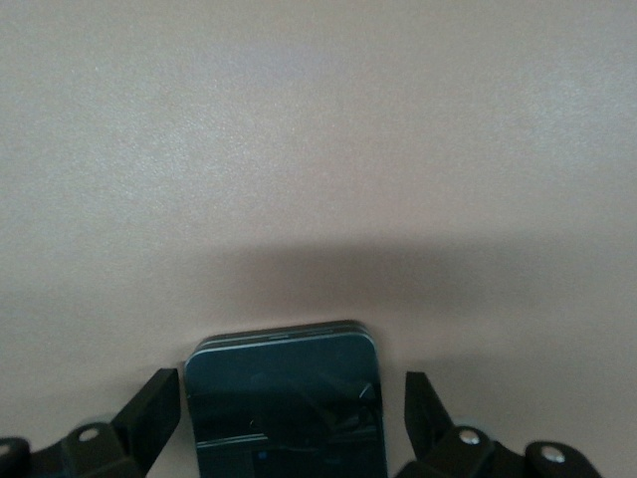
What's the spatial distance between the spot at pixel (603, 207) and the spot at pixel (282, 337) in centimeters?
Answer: That's roughly 14.4 centimetres.
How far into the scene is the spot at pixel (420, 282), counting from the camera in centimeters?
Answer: Close to 15.9 centimetres.
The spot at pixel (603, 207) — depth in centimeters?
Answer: Estimated at 16.1 centimetres.
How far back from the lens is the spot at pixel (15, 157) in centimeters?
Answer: It's about 14.7 centimetres away.
